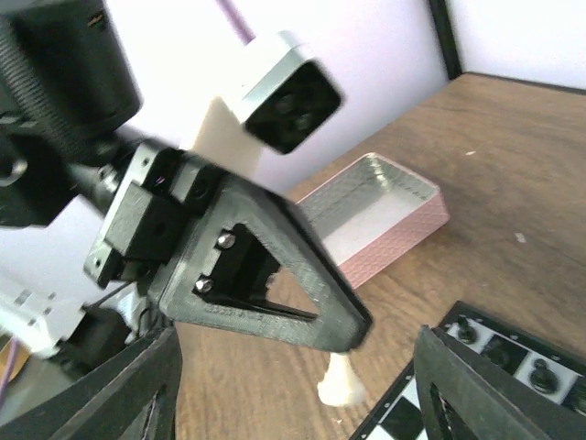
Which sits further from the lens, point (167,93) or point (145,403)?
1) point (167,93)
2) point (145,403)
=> 1
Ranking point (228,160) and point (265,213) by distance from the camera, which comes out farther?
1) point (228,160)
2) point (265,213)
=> 1
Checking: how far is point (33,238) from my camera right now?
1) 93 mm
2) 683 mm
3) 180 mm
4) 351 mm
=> 2
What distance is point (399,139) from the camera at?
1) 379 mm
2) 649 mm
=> 2
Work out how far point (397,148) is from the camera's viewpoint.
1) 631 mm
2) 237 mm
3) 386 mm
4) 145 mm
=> 1
